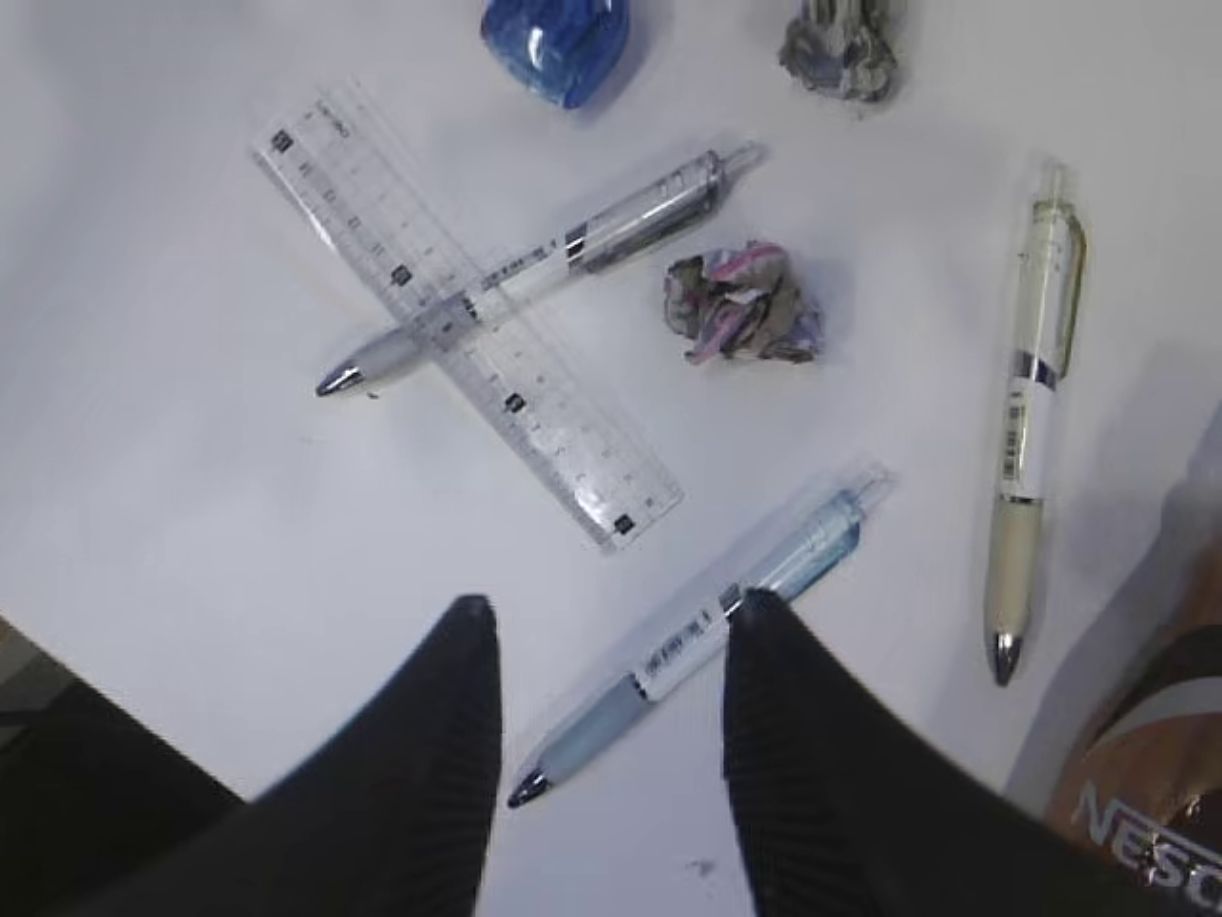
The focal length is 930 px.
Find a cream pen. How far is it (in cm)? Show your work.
Position in the image: (1030, 423)
Edges: (998, 684), (1063, 165)
Size in pixels = √((1063 − 998)² + (684 − 165)²) = 523 px
Real size ≈ 15.0 cm
Depth = focal length × real size ÷ size in pixels = 930 × 15.0 ÷ 523 = 26.7 cm
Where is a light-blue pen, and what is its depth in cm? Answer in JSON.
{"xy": [707, 633], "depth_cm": 27.7}
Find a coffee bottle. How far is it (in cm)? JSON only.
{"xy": [1146, 767], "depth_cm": 23.3}
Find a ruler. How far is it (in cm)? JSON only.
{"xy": [461, 308], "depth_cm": 27.9}
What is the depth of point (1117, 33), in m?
0.269
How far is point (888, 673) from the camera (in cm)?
28.2
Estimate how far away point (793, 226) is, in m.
0.280
